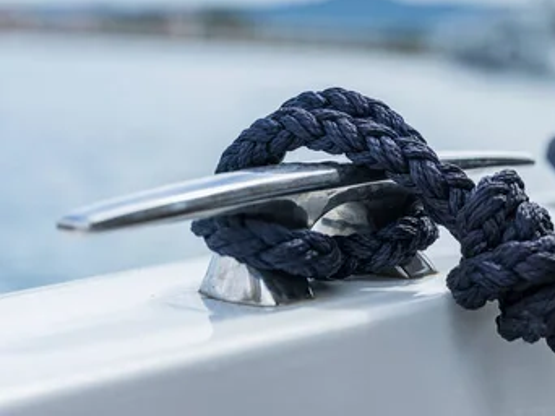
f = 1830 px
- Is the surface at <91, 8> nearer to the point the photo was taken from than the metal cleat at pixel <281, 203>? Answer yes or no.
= no
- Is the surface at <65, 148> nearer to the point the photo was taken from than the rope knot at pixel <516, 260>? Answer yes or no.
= no
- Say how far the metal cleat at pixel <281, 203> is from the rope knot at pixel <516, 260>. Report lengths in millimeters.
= 132
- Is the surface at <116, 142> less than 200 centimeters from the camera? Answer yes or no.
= yes
